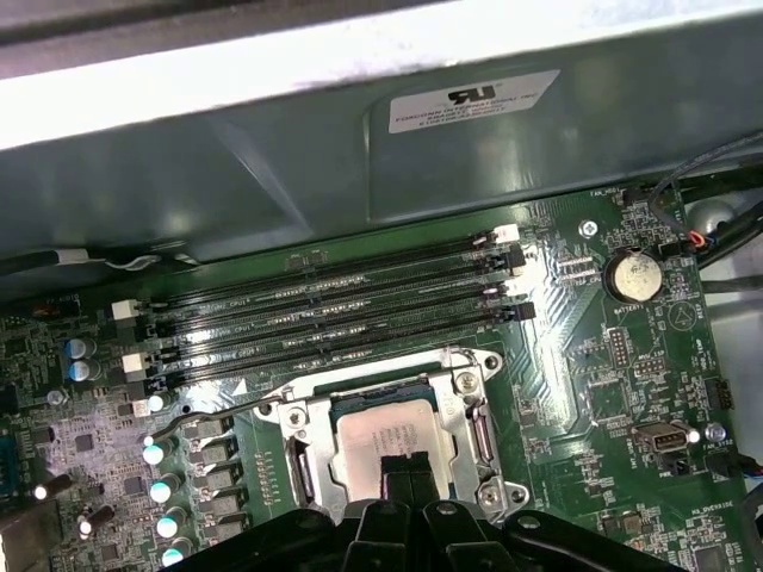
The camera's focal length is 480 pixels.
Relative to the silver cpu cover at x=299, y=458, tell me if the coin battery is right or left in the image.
right

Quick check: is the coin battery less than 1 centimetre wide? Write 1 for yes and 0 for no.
0

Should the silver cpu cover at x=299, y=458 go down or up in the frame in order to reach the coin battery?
up

